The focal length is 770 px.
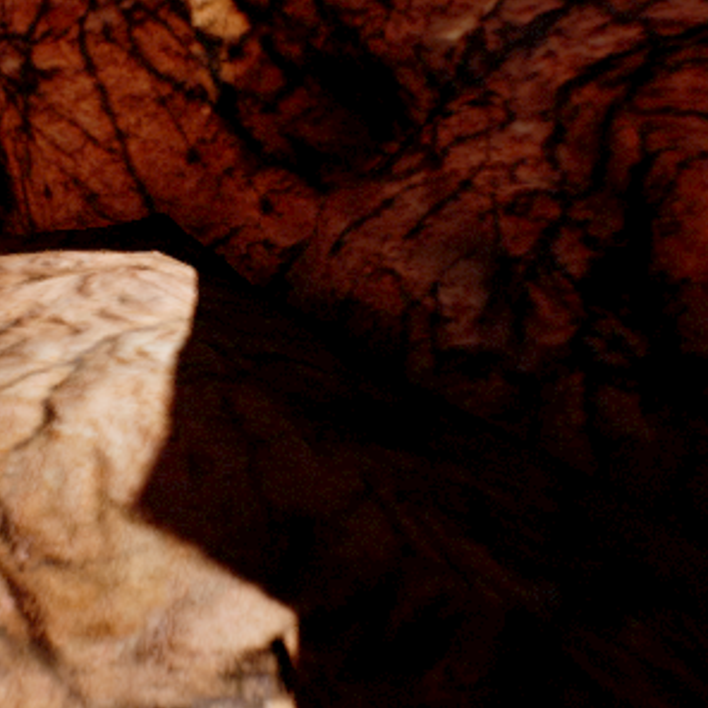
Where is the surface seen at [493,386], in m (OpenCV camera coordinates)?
(1.30, 0.28, 7.72)

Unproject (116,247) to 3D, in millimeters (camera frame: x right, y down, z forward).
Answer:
(-3052, -1371, 9348)

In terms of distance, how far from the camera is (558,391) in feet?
24.7

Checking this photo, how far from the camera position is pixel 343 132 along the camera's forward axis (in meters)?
9.50

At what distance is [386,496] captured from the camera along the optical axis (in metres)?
5.34

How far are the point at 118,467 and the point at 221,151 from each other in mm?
5102

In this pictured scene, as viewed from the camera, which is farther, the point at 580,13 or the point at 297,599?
the point at 580,13

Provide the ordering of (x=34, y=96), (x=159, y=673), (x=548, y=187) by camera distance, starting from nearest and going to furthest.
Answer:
(x=159, y=673), (x=548, y=187), (x=34, y=96)

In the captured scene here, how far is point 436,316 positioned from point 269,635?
13.9 feet

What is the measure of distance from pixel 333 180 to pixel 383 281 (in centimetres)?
170

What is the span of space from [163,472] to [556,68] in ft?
18.9

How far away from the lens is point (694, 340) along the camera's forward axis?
7.72m

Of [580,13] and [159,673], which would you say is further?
[580,13]

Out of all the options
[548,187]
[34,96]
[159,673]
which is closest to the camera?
[159,673]

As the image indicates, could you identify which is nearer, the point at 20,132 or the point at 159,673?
the point at 159,673

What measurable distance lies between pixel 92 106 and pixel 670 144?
21.5 feet

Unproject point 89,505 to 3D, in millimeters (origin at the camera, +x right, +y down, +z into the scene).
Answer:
(-1839, 1037, 5138)

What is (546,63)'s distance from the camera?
26.5 feet

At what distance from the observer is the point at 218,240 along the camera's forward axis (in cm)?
945

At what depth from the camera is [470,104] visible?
8.33 meters

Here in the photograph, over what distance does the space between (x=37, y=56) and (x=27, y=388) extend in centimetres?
541

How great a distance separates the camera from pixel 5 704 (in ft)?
14.1

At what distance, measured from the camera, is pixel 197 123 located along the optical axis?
9032 millimetres
